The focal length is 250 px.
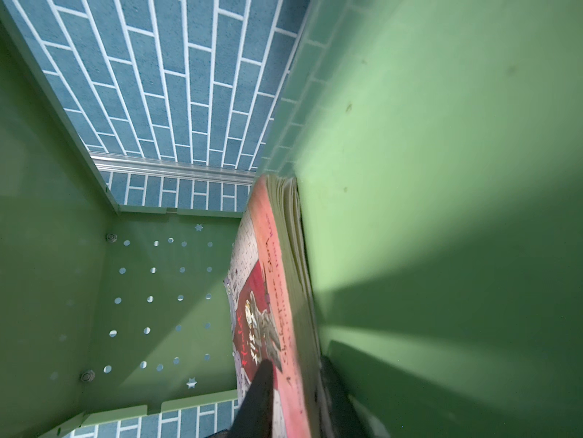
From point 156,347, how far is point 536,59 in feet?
1.032

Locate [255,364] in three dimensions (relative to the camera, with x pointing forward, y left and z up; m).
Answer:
(0.149, 0.022, -0.084)

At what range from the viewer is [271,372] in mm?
84

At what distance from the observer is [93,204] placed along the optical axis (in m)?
0.244

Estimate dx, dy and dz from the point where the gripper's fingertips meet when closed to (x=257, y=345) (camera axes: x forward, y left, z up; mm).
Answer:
(49, 19, -15)

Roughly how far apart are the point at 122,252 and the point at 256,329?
0.220m

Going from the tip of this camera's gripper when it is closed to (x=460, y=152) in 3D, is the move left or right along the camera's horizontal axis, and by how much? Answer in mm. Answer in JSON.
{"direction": "right", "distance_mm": 33}

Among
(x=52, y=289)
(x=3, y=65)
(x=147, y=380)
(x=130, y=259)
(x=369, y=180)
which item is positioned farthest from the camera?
(x=130, y=259)

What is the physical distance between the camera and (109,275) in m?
0.265

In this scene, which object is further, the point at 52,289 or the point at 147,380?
the point at 147,380

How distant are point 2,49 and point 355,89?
0.179 m

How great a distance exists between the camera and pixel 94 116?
53.1 cm

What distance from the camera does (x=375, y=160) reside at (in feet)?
0.206

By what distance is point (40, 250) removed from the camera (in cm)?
16.6

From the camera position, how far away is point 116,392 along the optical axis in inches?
8.95

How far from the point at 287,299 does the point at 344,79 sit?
0.236ft

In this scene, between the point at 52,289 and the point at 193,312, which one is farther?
the point at 193,312

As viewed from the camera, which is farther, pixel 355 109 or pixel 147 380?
pixel 147 380

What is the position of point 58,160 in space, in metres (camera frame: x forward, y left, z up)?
(0.184, 0.172, 0.040)

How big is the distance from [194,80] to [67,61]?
19.6 centimetres

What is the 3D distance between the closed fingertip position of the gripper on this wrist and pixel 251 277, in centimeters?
5.7

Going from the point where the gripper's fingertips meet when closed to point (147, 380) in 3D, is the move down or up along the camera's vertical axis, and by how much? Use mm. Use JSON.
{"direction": "down", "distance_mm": 96}

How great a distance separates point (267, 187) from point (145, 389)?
24.9cm

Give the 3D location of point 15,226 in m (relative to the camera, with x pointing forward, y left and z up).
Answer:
(0.143, 0.160, -0.004)

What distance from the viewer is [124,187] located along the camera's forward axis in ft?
2.201

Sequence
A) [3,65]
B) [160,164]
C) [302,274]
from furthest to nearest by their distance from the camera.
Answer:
[160,164]
[3,65]
[302,274]

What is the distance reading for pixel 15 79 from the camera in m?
0.138
